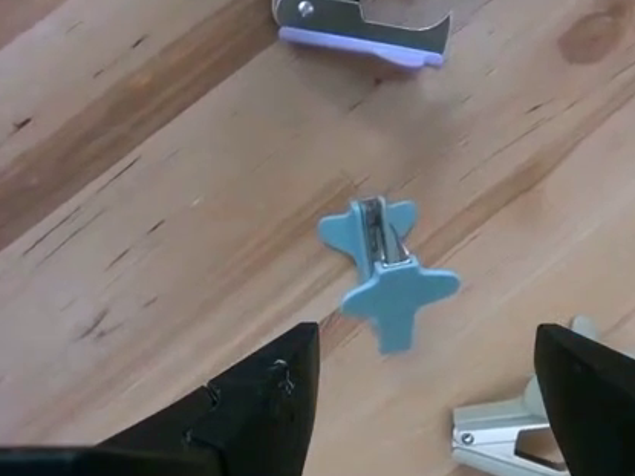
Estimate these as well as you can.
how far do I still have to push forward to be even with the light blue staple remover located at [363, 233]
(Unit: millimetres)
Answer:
74 mm in the pointing direction.
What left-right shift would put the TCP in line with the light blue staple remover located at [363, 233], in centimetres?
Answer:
Looks like 1.7 cm left.
